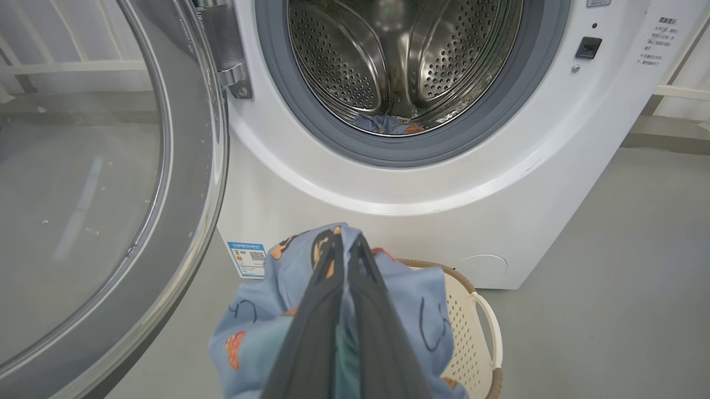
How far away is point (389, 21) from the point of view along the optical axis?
54.3 centimetres

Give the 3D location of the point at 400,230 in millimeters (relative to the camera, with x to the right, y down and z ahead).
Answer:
(74, 58, 427)

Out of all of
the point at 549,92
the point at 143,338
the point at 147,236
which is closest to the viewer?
the point at 143,338

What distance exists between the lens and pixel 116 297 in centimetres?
18.4

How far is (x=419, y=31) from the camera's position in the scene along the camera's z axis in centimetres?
54.4

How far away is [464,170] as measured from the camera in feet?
1.208

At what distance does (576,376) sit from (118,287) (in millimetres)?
615

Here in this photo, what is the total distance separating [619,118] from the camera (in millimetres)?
293

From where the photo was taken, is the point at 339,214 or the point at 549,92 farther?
the point at 339,214

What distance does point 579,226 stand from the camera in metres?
0.678

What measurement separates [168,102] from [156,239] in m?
0.110

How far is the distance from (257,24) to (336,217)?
0.870ft

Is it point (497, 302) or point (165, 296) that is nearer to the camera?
point (165, 296)

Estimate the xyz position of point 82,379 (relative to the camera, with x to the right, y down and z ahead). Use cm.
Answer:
(-12.2, 8.3, 11.2)

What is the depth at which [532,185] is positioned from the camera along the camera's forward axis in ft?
1.177

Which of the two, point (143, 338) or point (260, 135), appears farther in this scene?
point (260, 135)

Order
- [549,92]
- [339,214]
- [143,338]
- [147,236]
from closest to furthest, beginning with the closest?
[143,338] → [147,236] → [549,92] → [339,214]

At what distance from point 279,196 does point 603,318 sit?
2.078 ft

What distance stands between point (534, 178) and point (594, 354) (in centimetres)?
35.2

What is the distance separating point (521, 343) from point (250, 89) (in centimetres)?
57.4

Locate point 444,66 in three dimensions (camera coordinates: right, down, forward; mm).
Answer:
(191, -268, 556)

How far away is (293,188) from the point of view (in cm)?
38.2

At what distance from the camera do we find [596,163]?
0.331 m
